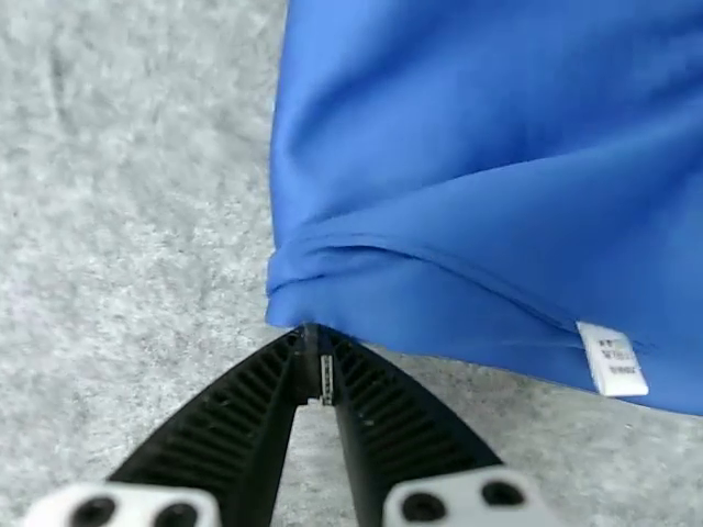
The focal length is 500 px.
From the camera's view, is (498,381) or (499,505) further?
(498,381)

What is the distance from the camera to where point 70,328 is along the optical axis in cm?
15.4

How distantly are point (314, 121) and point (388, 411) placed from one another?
7.5 centimetres

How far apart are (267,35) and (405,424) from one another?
105 millimetres

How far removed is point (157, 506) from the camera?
0.071m

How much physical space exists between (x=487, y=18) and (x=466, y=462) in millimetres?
108

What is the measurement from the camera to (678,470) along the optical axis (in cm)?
18.5

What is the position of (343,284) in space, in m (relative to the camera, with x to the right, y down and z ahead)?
(0.002, 0.007, 0.135)

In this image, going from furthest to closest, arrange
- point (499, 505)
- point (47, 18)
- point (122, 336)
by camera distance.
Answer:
point (122, 336) > point (47, 18) > point (499, 505)

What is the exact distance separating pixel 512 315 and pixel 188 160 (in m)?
0.101

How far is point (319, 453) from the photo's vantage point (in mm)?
171

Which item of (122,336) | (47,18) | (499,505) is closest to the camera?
(499,505)

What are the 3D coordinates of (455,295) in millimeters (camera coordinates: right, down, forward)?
(32, 10, 137)

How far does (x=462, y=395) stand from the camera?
0.172 m

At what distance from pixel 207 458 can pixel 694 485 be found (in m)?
0.194

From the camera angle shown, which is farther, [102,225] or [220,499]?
[102,225]

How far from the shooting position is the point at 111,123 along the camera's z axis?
0.137 metres

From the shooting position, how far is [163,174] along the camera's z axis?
0.141 m

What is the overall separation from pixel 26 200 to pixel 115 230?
0.083ft

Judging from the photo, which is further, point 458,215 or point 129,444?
point 129,444

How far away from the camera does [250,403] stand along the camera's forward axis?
10.0 cm

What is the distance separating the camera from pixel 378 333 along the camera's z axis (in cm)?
13.5

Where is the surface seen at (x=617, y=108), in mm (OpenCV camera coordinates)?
(78, -42, 139)
